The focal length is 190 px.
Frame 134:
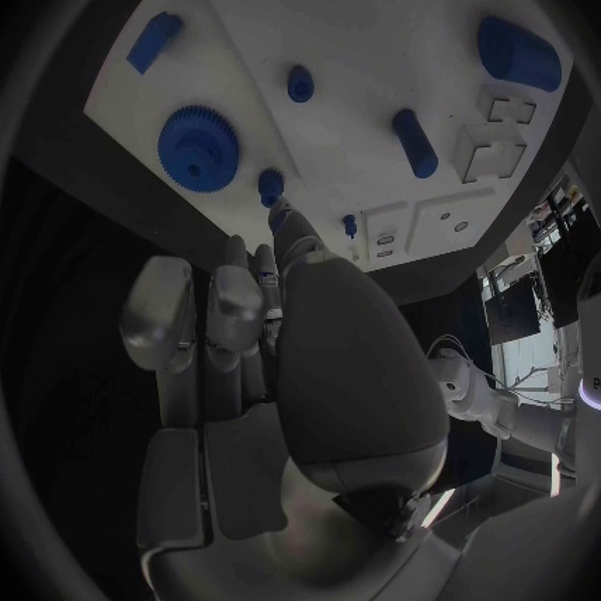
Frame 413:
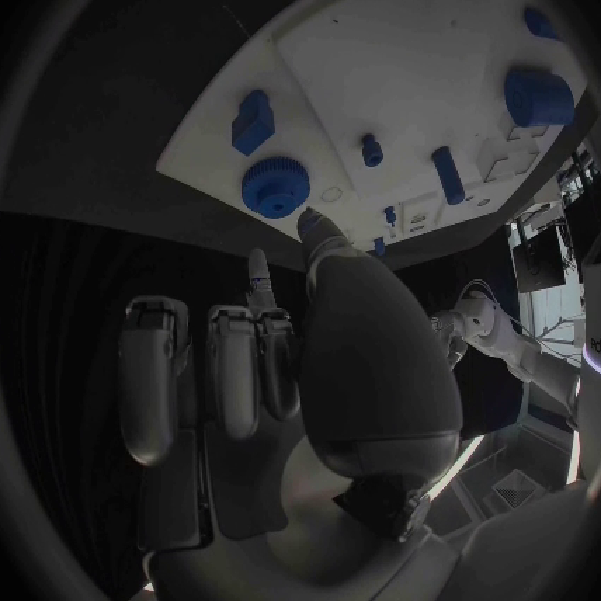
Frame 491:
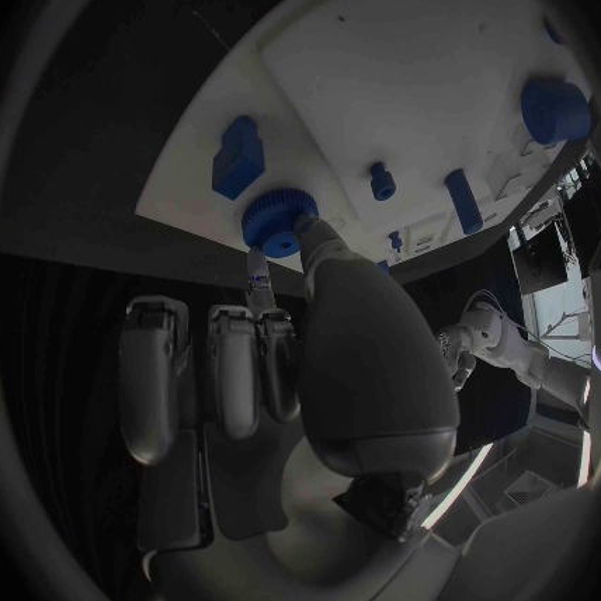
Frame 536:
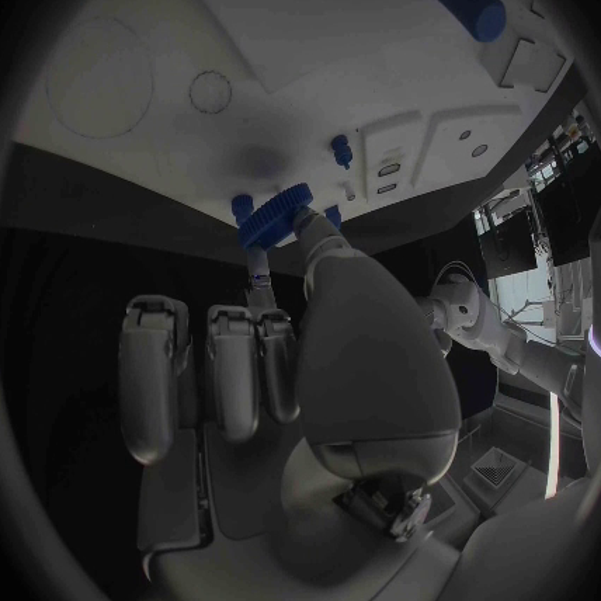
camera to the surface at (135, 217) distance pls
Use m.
~0.134 m
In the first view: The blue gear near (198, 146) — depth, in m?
~0.094 m
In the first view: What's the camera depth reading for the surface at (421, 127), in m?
~0.096 m
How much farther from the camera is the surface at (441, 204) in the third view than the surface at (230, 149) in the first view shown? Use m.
0.055 m
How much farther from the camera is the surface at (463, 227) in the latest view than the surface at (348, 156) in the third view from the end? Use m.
0.895 m
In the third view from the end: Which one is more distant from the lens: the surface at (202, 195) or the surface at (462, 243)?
The surface at (462, 243)
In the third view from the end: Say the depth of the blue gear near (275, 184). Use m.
~0.135 m
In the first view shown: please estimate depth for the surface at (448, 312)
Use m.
~1.150 m
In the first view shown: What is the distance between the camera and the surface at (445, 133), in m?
~0.102 m
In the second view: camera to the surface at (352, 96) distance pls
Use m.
~0.074 m
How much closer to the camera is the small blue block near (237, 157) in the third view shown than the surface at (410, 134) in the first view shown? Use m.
0.022 m
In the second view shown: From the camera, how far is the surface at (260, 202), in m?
~0.142 m
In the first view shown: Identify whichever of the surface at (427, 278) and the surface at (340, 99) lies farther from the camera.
The surface at (427, 278)
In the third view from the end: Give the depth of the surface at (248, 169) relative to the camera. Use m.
~0.134 m
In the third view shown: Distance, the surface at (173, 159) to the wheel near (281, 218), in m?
~0.076 m
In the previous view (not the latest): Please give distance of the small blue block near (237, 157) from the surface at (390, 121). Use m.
~0.068 m
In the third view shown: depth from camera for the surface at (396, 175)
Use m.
~0.098 m
